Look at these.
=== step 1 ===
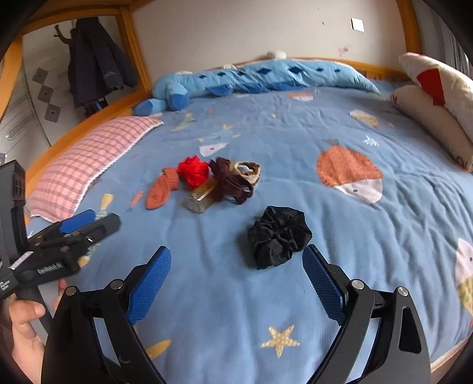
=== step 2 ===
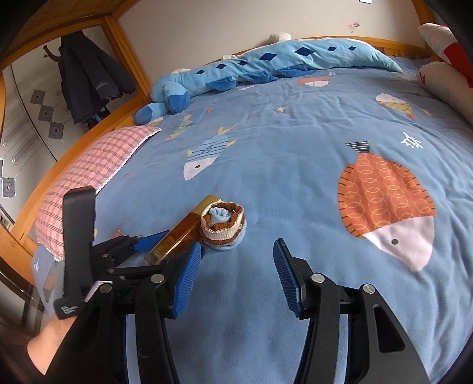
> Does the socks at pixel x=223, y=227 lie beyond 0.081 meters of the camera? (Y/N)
Y
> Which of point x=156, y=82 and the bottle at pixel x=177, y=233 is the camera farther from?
point x=156, y=82
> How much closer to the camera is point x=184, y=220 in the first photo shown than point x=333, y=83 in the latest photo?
0.197 meters
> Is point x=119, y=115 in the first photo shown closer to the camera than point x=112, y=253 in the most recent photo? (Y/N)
N
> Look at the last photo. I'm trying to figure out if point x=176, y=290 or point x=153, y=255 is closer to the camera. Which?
point x=176, y=290
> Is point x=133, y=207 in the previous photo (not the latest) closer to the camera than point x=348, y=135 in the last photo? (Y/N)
N
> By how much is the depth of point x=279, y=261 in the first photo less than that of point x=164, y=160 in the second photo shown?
0.266 meters
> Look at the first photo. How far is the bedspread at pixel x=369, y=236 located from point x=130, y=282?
0.253 meters
